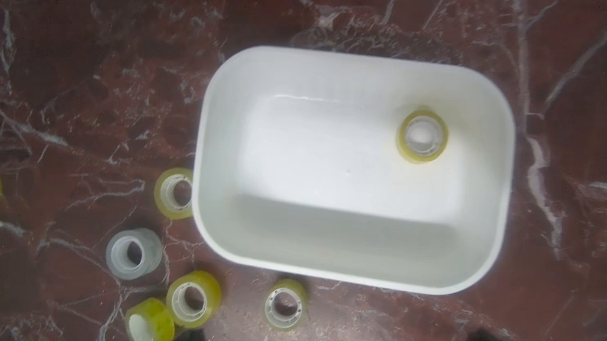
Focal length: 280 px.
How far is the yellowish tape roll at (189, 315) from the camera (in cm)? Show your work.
True size: about 4.6 cm
Edge pixels: (184, 276), (205, 321)
Apparent size = sqrt((205 - 184)^2 + (321 - 276)^2) = 50 px
Depth = focal length * true size / apparent size = 280 * 4.6 / 50 = 25.8 cm
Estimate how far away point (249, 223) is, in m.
0.278
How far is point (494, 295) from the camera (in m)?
0.271
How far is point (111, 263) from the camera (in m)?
0.277
